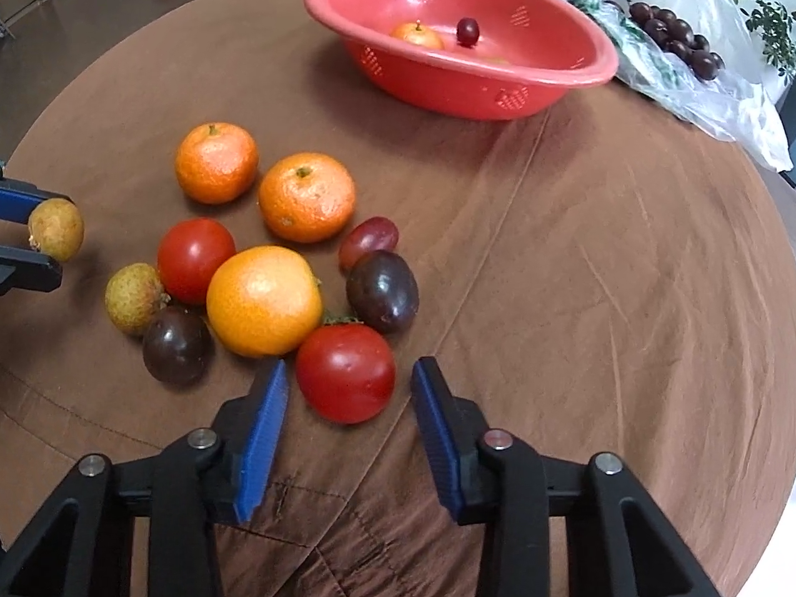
1. how wide the round red tomato at pixel <345, 365> is? Answer in m. Answer in JSON.
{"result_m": 0.030}
2. The round red tomato at pixel <345, 365> vs the red bowl at pixel <539, 49>, which is nearer the lens? Answer in JSON.
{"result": "round red tomato"}
